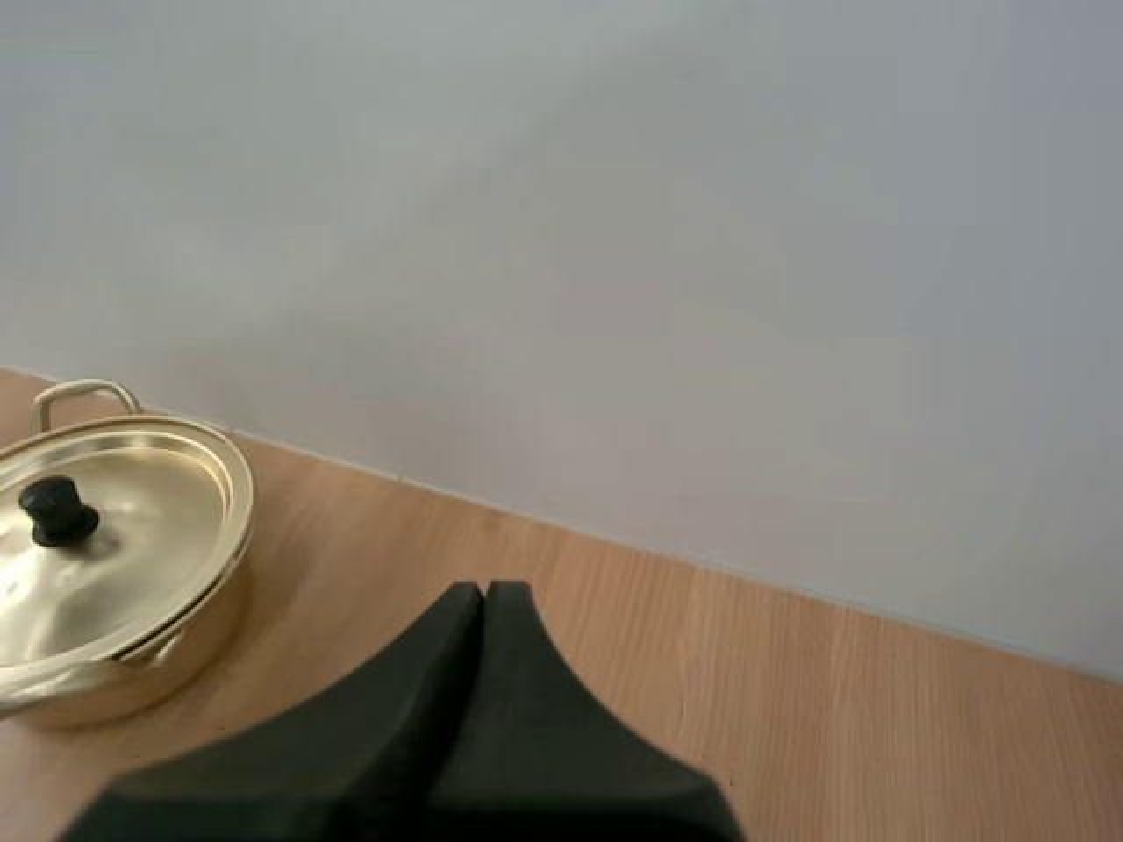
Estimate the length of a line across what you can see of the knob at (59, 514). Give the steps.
Actual size: about 3.3 cm
Endpoints: (42, 480), (74, 544)
Size in pixels = sqrt((74 - 42)^2 + (544 - 480)^2) = 72 px
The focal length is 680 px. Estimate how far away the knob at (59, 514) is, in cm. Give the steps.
Distance from the camera = focal length * actual size / size in pixels = 680 * 3.3 / 72 = 31.2 cm
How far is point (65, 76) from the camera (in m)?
0.341
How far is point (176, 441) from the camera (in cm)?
38.0
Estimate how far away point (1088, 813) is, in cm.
31.9
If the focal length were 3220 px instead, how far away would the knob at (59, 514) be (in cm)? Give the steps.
Distance from the camera = focal length * actual size / size in pixels = 3220 * 3.3 / 72 = 147.6 cm
